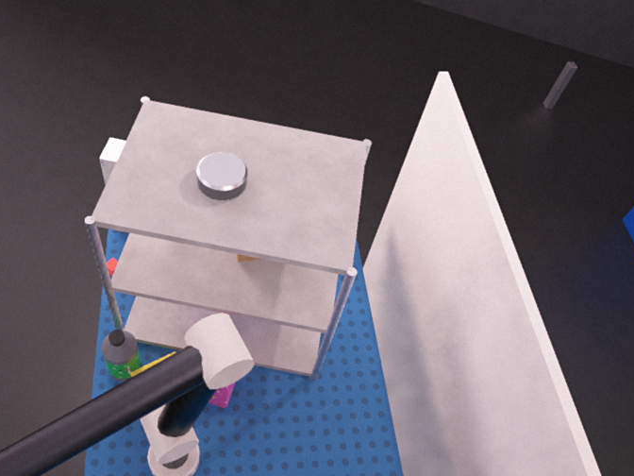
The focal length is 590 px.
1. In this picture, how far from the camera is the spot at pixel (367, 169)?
288.0 centimetres.
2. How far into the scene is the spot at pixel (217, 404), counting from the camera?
121.1 centimetres.
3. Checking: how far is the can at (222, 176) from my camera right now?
97.1 centimetres.
